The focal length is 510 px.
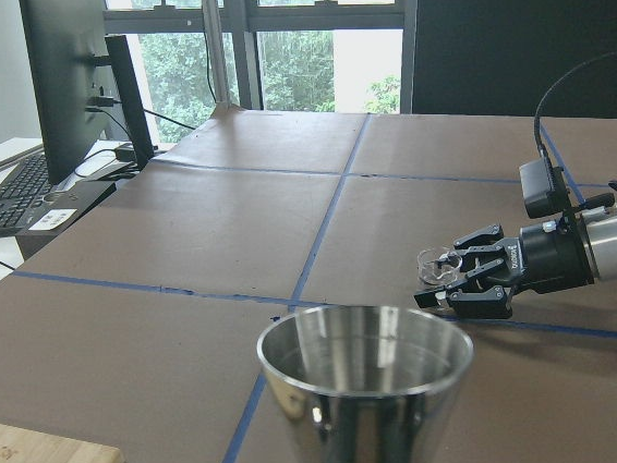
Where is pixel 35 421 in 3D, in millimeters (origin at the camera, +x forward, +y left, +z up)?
(474, 255, -178)

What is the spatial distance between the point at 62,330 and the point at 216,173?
1.536ft

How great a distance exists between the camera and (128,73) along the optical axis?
1.047 metres

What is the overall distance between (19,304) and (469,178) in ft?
2.410

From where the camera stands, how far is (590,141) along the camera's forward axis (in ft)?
3.432

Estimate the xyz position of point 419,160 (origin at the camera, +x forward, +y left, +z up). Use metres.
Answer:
(1.003, -0.219, 0.140)

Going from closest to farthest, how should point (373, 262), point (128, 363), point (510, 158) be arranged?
1. point (128, 363)
2. point (373, 262)
3. point (510, 158)

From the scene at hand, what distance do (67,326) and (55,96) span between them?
1.419 feet

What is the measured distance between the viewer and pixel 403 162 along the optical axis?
995mm

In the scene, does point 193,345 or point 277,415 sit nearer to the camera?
point 277,415

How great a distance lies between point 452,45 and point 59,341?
1.563 meters

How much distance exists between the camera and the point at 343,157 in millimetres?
1033

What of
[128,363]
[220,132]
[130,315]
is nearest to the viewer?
[128,363]

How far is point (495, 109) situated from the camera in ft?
5.797

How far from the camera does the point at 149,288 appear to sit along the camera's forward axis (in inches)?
25.93

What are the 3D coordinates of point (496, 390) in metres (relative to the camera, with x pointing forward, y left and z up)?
(0.477, -0.180, -0.153)

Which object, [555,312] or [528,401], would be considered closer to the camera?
[528,401]

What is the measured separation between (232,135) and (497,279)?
811 millimetres

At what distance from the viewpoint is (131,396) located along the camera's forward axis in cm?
49.6

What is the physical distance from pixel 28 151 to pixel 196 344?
1.128 metres

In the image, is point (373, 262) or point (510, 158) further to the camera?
point (510, 158)

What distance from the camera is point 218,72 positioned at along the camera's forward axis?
127.4 centimetres

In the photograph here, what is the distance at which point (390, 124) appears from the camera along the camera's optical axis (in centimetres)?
120.7
